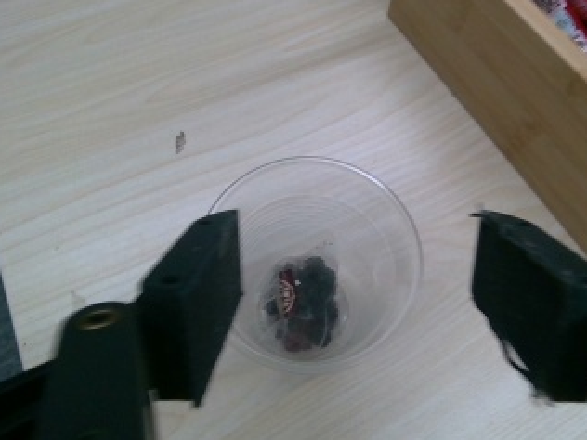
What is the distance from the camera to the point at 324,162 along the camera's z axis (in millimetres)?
248

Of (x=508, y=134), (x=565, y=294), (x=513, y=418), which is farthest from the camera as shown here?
(x=508, y=134)

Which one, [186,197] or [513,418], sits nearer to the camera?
[513,418]

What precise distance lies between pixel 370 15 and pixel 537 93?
148 millimetres

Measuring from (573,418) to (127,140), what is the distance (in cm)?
28.9

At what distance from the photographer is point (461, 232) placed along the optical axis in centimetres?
22.7

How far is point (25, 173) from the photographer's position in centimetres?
24.7

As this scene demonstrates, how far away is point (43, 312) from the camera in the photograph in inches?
8.38

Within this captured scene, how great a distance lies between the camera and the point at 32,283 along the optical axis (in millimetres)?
219

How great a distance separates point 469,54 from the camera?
241mm

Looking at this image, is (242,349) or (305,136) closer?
(242,349)

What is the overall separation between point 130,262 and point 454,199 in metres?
0.188

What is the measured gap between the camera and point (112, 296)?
0.216 meters

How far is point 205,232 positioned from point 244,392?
0.131m

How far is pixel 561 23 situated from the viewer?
0.195m

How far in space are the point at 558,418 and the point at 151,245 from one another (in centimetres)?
22.7

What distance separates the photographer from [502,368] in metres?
0.197

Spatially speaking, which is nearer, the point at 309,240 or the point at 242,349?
the point at 242,349

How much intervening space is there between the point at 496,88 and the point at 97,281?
251 millimetres

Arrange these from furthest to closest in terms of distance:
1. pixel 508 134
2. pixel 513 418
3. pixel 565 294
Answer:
pixel 508 134 → pixel 513 418 → pixel 565 294

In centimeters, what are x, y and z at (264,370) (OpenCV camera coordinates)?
(-1.4, 7.4, 19.9)

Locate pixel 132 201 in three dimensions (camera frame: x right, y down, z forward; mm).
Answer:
(-91, -11, 238)

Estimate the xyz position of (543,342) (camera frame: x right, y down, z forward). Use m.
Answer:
(0.046, 0.023, 0.071)
